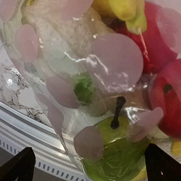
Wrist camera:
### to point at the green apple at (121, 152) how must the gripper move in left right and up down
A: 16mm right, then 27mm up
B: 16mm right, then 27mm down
A

